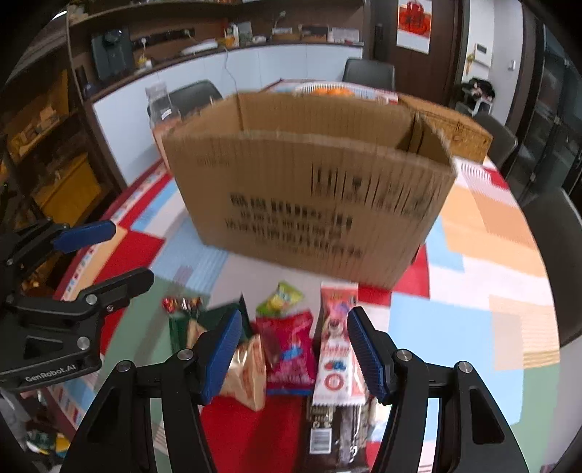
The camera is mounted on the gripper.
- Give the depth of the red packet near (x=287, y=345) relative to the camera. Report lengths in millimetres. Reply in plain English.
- The camera is 163 mm from the red packet near (x=287, y=345).
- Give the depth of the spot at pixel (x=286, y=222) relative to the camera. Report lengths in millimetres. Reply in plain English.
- The camera is 187 mm from the spot at pixel (x=286, y=222).
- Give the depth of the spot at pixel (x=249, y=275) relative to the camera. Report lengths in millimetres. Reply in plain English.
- The camera is 246 mm from the spot at pixel (x=249, y=275).
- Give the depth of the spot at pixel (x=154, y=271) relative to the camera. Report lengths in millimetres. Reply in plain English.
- The camera is 252 mm from the spot at pixel (x=154, y=271).
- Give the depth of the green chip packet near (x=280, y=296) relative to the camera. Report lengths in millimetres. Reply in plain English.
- The camera is 214 mm from the green chip packet near (x=280, y=296).
